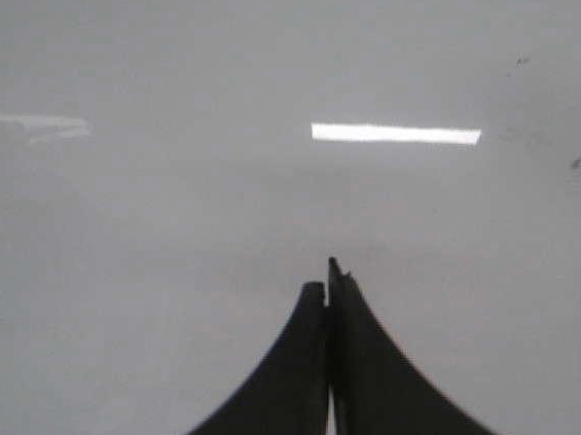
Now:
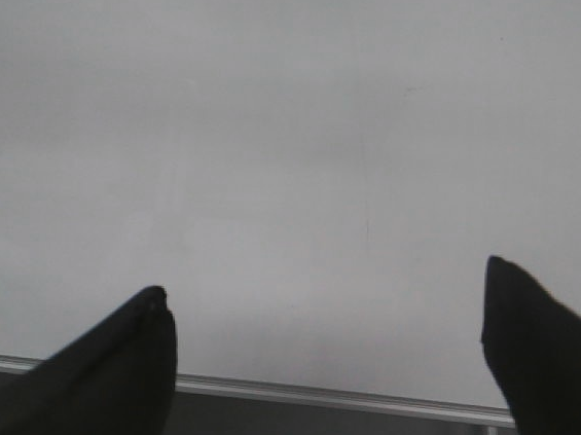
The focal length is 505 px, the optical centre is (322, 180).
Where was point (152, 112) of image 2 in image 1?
[172, 274]
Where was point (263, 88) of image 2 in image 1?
[262, 253]
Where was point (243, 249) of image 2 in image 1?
hidden
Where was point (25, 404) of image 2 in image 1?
on the gripper
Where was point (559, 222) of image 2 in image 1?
[510, 362]
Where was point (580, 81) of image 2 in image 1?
[502, 243]
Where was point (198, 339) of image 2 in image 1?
out of view
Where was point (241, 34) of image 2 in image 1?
[246, 212]
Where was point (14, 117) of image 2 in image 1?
[57, 282]
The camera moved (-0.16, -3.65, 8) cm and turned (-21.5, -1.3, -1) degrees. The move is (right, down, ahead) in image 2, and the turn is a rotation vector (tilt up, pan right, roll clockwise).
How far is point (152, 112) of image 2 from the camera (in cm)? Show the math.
In image 1: (172, 274)
Lens distortion: small
Corrected for the turn = (172, 274) rotated by (21.5, 1.3, 1) degrees = (184, 80)
Shift in x = 184 − 152 = 32 px
Pixels from centre = 184 − 322 = -138 px
Depth = (focal length × move right − pixels from centre × move ahead) / shift = (505 × (-0.16) − (-138) × 8) / 32 = (-80.8 − (-1104)) / 32 = 1023.2 / 32 = 32.0 cm
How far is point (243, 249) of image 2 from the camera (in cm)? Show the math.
In image 1: hidden, so can't triangulate
Estimated depth ≈ 35.2 cm
